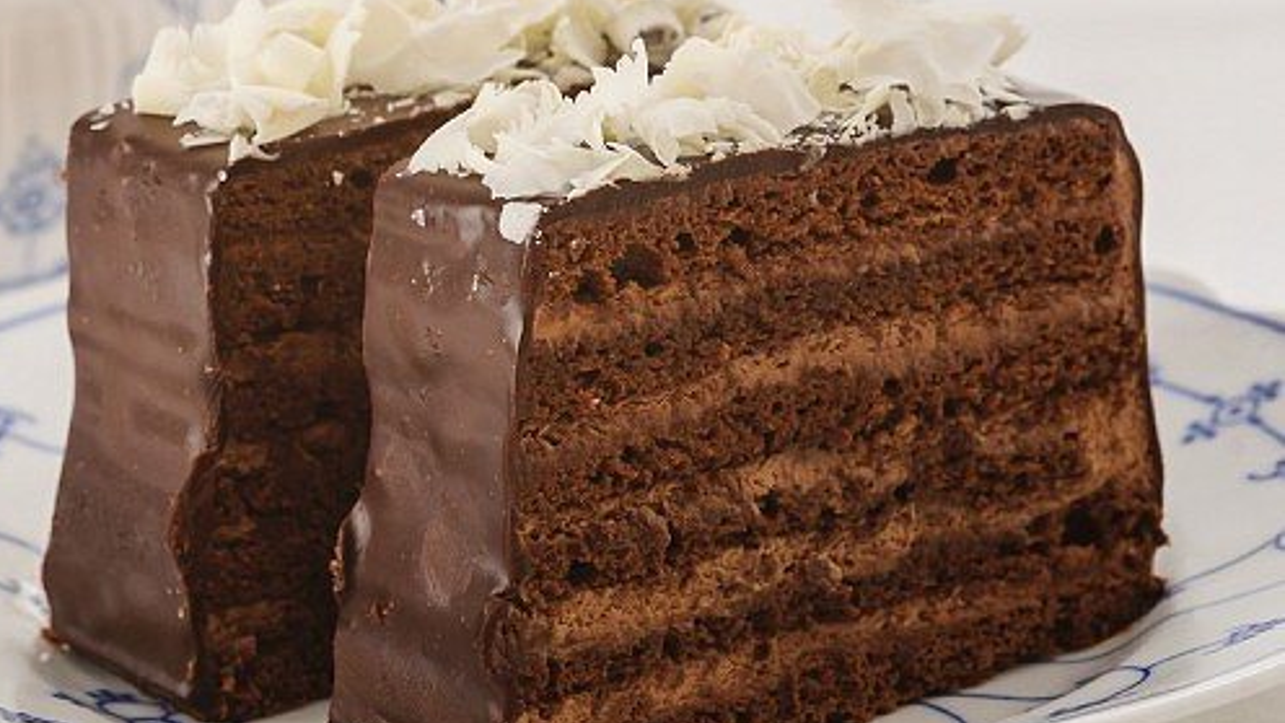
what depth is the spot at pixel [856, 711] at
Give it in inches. 28.0 in.
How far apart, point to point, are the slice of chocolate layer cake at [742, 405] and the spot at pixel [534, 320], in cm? 3.9 cm.
